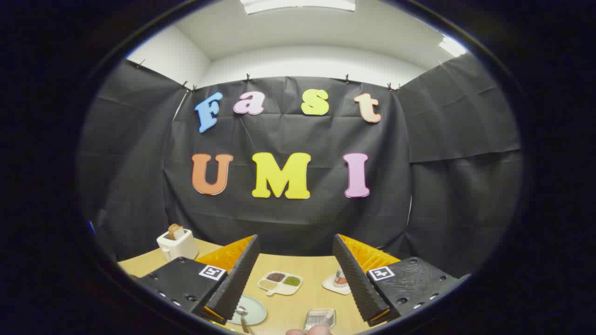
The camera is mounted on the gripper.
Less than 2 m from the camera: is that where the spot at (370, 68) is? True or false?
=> true
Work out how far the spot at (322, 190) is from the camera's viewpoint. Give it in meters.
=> 0.862 m
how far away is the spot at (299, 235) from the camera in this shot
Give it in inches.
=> 32.3 in
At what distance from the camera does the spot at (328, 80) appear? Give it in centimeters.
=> 96.2 cm
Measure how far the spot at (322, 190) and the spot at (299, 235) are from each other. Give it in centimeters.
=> 34.0 cm
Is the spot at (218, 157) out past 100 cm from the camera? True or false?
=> false
